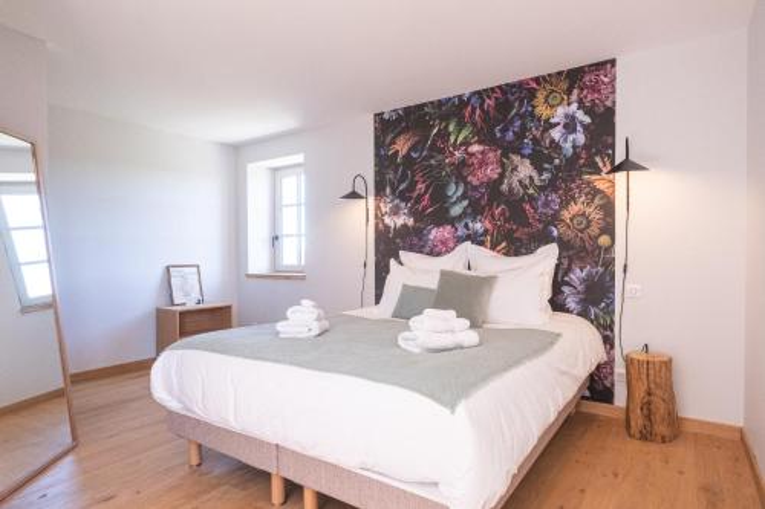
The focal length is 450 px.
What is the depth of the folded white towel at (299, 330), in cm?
235.9
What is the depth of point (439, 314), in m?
2.070
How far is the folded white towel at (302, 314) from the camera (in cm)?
241.4
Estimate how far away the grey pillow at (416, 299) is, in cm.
300.2
